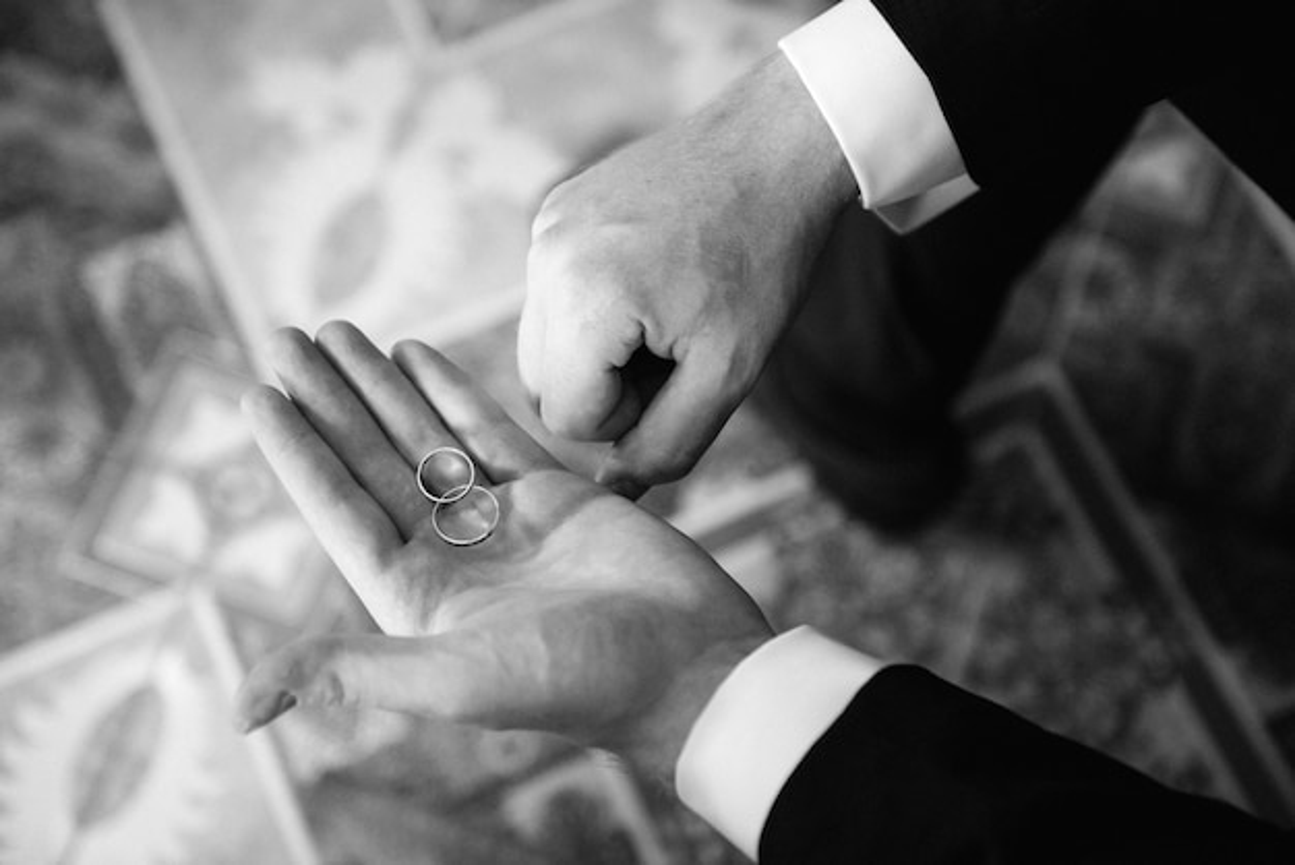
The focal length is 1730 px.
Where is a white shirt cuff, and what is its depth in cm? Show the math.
Pixel: (766, 729)
Edge pixels: (700, 816), (830, 640)
Size in pixels = sqrt((830 - 700)^2 + (816 - 640)^2) = 219 px
Real size ≈ 7.3 cm
Depth = focal length * real size / size in pixels = 1730 * 7.3 / 219 = 57.7 cm
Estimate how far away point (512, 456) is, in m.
0.664
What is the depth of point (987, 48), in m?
0.601
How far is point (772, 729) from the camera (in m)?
0.572
